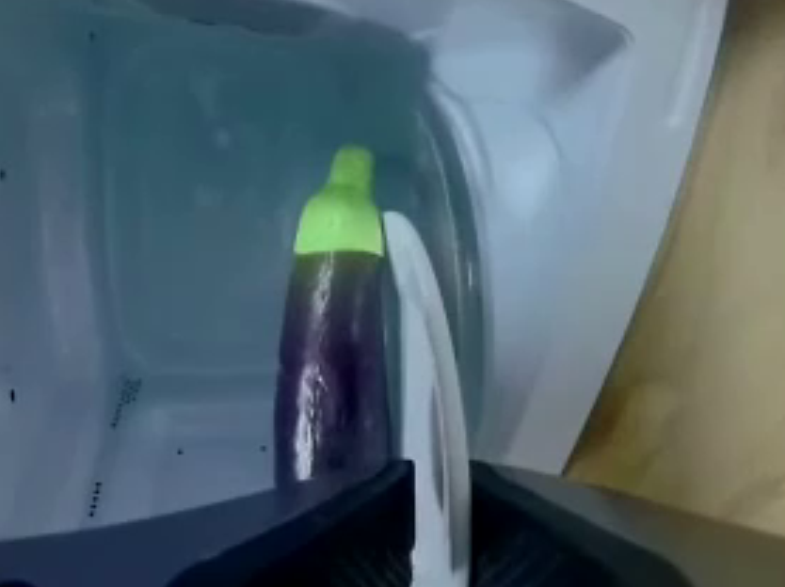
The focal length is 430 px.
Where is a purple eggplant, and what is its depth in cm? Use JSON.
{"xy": [334, 331], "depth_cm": 12.7}
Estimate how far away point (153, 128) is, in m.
0.242
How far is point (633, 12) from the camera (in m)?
0.077
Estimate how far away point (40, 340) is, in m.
0.200
